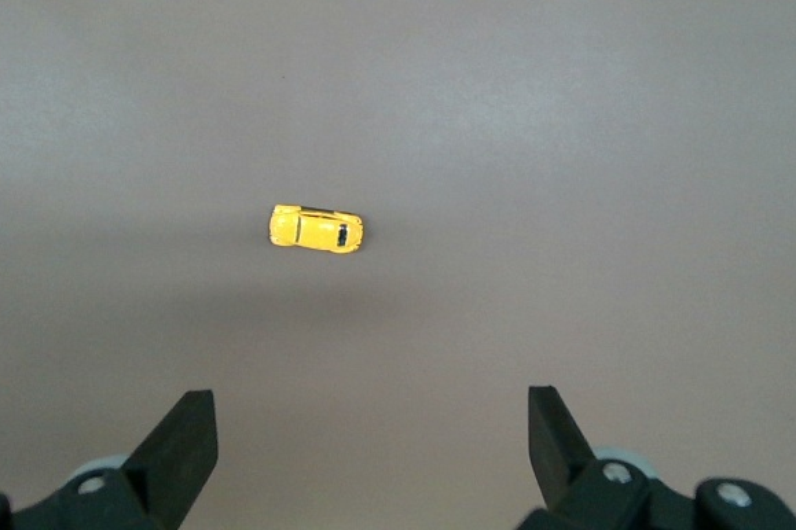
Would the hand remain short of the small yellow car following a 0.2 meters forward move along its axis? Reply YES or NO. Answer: YES
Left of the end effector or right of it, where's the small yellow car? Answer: Left
